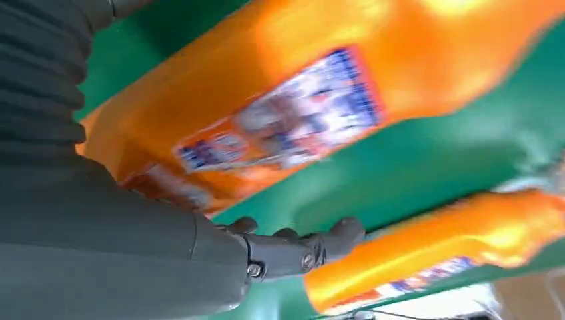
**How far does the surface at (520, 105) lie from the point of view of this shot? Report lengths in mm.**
229 mm

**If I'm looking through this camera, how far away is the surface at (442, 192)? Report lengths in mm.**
312 mm

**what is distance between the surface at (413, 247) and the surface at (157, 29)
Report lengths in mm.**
300 mm

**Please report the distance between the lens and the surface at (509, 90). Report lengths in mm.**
216 mm

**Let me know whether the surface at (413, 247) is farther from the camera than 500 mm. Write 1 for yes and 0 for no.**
0

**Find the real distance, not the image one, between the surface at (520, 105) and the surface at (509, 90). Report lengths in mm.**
25 mm

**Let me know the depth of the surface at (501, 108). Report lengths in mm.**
229 mm

